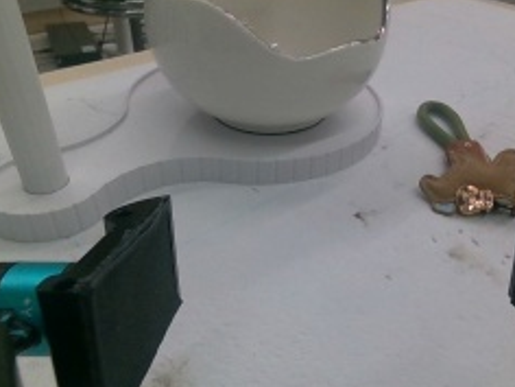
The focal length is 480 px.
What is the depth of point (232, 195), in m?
0.252
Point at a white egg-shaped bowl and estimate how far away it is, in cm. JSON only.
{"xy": [282, 64], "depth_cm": 22.3}
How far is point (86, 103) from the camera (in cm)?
32.3
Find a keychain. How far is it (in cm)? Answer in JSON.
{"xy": [481, 184], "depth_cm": 25.2}
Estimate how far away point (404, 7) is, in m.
0.575
